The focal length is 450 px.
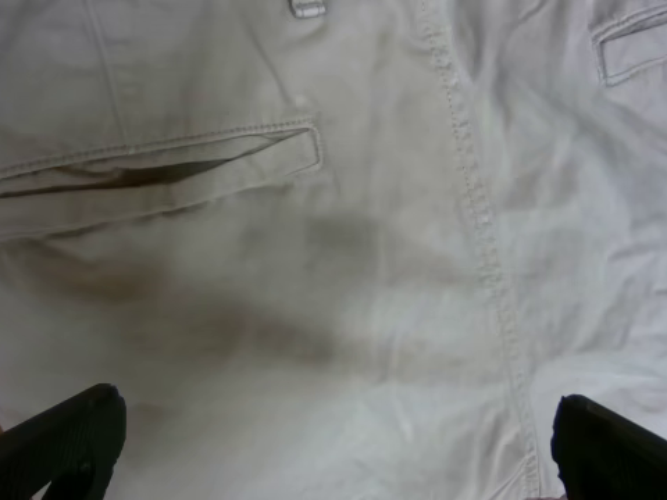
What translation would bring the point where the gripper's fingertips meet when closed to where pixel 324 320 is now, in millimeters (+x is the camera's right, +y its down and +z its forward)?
(-5, 2, 134)

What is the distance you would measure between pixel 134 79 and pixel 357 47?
91mm

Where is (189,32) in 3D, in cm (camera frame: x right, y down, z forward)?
(-5.6, -8.5, 17.6)

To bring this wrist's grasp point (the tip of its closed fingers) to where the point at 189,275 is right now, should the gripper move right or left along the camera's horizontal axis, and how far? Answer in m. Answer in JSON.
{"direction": "left", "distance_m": 0.067}

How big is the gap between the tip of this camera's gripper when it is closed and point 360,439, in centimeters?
18.2

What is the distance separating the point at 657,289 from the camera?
0.266 meters

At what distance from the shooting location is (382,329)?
0.237 m

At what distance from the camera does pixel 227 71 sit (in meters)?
0.183

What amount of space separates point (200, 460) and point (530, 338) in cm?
19.7

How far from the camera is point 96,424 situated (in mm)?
86

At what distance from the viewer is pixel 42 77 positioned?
6.76 inches

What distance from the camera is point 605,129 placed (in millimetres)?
223

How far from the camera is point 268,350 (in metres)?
0.229

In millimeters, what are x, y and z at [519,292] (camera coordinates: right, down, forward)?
(102, 23, 246)

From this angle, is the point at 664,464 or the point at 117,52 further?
the point at 117,52

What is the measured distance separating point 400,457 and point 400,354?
0.239 feet

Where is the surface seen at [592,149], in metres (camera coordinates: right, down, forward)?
(0.132, -0.051, 0.226)

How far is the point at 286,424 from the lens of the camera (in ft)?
0.808

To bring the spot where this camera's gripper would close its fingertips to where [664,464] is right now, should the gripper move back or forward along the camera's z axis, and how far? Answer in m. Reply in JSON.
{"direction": "back", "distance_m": 0.031}

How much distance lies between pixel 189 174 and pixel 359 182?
0.245 feet

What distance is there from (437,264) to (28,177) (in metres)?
0.186

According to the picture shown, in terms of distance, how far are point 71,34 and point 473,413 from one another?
0.901 ft

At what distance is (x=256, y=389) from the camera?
0.771ft

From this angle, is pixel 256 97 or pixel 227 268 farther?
pixel 227 268

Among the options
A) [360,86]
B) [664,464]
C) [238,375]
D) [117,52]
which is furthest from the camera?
[238,375]

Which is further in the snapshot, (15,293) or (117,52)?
(15,293)

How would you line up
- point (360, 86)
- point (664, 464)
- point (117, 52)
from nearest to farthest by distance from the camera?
point (664, 464) → point (117, 52) → point (360, 86)
